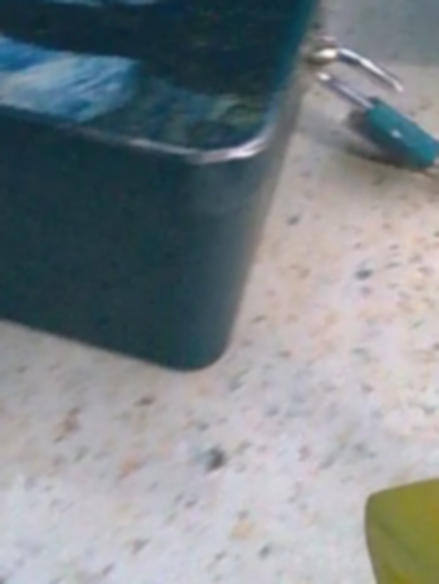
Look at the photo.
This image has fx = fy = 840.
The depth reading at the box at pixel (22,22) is 176mm.
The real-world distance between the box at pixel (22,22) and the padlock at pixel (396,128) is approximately 124mm.
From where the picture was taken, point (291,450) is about 202mm away.
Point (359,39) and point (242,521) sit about 195mm from each other.
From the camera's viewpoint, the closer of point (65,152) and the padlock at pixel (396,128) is point (65,152).
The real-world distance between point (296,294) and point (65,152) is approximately 91mm.
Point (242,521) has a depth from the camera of 190mm.
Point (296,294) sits 232mm from the camera.
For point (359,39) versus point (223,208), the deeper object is point (359,39).
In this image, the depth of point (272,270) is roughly 237mm.
